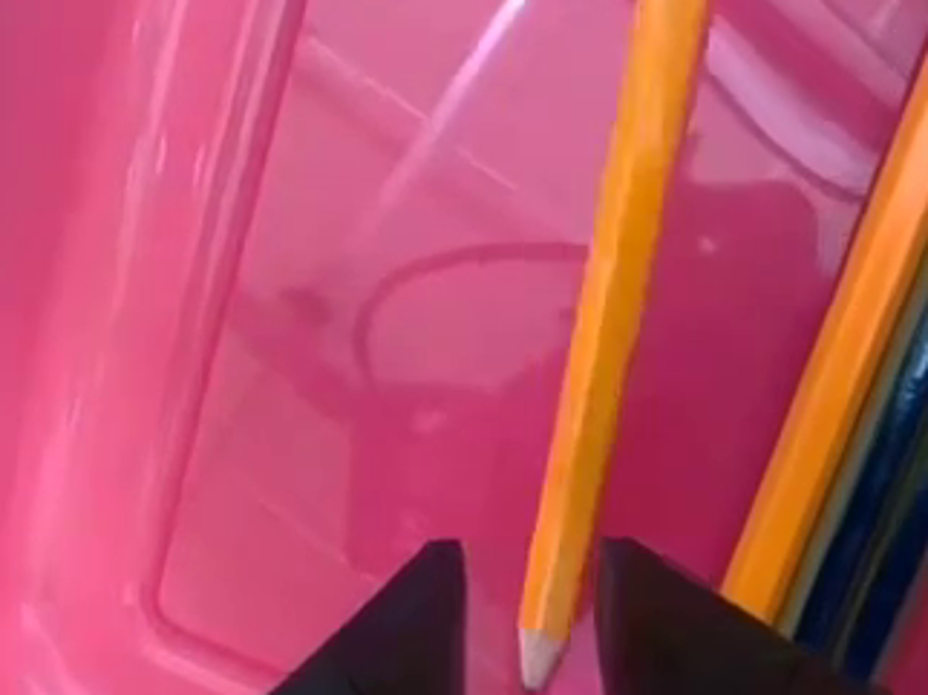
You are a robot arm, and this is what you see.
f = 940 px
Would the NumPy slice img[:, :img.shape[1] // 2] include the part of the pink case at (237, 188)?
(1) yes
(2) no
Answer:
(1)
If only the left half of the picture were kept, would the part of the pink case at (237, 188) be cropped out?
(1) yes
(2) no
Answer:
(2)
